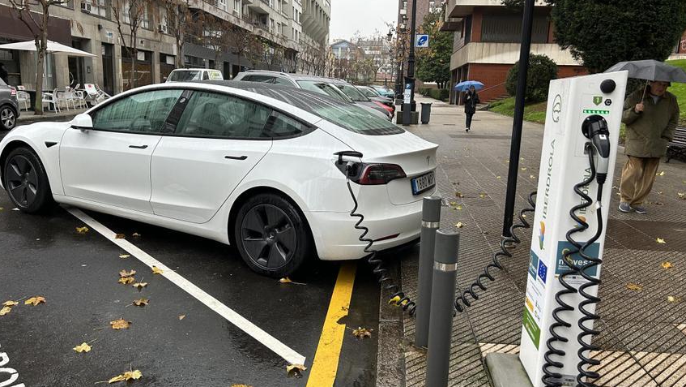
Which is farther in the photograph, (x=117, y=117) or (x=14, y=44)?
(x=14, y=44)

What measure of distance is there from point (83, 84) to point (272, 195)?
30402 millimetres

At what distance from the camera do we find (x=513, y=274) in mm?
4514

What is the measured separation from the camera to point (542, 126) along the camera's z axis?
66.5 feet

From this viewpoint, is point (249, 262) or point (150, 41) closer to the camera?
point (249, 262)

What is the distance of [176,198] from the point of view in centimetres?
474

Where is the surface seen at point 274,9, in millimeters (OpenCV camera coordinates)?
(-8019, -21403, 62001)

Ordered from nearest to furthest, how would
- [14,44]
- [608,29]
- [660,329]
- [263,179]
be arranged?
[660,329] → [263,179] → [608,29] → [14,44]

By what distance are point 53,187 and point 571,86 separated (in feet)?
17.5

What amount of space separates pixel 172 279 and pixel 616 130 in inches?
135

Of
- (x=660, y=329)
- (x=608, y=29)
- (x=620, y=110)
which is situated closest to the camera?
(x=620, y=110)

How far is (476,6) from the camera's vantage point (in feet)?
123

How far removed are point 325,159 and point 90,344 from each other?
203cm

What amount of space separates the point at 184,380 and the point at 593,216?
227cm

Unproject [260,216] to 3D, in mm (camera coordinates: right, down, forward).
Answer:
(-669, 184, 4303)

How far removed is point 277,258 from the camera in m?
4.32

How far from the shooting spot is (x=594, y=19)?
1307 centimetres

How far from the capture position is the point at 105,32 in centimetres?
3188

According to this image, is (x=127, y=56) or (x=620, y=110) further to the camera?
(x=127, y=56)

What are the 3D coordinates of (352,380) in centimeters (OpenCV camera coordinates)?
(6, 106, 303)

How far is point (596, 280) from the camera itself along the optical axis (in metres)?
2.38

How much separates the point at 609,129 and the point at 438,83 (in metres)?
72.6

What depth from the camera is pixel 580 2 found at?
13346 mm
